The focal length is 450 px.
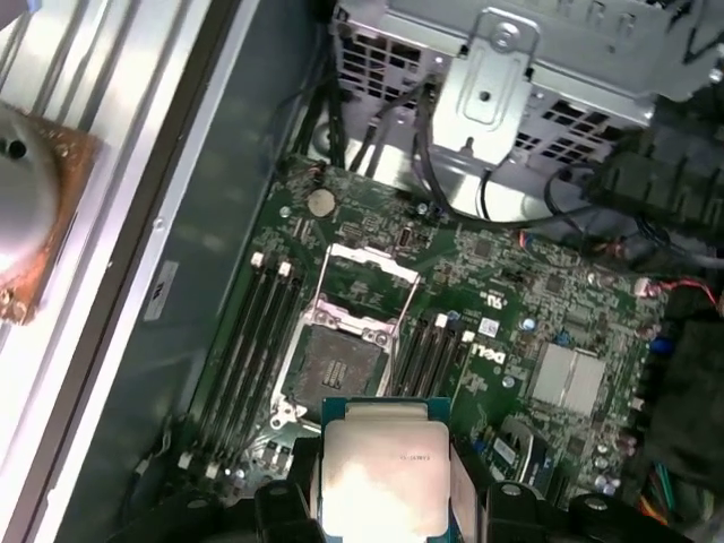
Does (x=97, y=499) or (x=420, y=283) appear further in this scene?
(x=420, y=283)

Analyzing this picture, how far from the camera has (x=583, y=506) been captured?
10.4 centimetres

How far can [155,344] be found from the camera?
0.768ft

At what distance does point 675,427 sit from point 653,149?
17.2 cm

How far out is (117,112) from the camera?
1.171 feet

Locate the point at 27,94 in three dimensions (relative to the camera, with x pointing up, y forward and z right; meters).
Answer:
(0.146, 0.357, -0.267)

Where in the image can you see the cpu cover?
(372, 258)

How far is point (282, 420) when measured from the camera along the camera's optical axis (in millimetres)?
321

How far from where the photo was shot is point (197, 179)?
194 millimetres

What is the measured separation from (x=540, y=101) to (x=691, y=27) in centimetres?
7.7

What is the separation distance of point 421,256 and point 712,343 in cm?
19.1

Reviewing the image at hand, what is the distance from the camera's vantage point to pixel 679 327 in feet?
1.022

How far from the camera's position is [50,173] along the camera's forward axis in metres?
0.333

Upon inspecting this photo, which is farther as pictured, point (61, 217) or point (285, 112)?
point (61, 217)

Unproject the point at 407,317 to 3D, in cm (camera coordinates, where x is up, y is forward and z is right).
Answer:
(-3.0, 32.7, 3.5)

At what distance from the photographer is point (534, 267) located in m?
0.330

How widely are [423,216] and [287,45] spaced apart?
0.146 m
